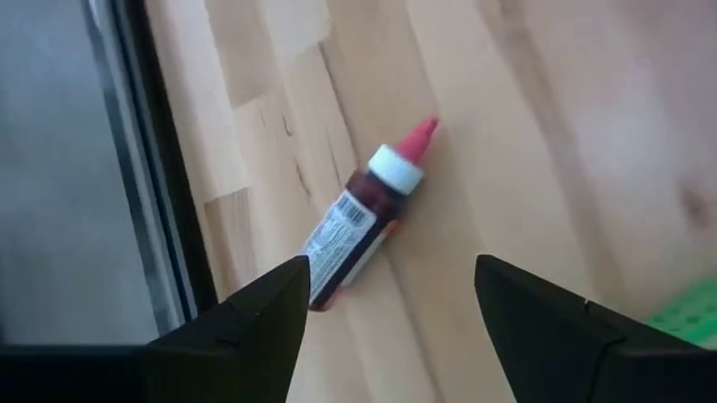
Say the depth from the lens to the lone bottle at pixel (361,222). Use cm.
18.4 centimetres.
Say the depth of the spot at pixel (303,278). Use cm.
9.4 centimetres.
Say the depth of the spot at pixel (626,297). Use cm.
17.0 centimetres.
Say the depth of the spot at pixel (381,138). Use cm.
21.1 centimetres.
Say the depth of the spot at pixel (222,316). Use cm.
6.7 centimetres.
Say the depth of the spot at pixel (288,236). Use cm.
23.5 centimetres.
